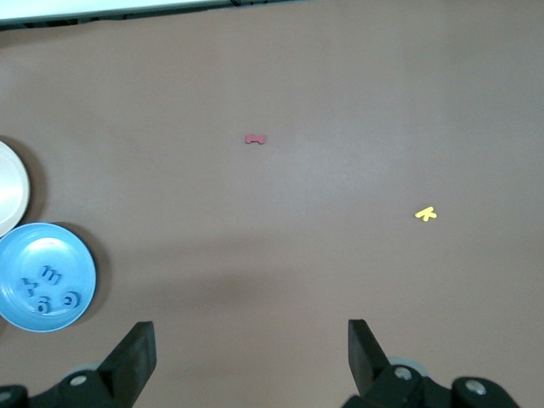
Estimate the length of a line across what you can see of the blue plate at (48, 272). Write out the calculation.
True size ~ 19.1 cm
Opposite edges: (48, 223), (48, 331)
Apparent size = 331 - 223 = 108 px
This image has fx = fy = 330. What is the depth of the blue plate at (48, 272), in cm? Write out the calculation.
Depth = focal length * true size / apparent size = 330 * 19.1 / 108 = 58.4 cm
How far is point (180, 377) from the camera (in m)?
0.613
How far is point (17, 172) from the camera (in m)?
0.596
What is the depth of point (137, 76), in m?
0.596
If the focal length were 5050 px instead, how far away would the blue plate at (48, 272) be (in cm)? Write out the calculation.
Depth = focal length * true size / apparent size = 5050 * 19.1 / 108 = 893.1 cm
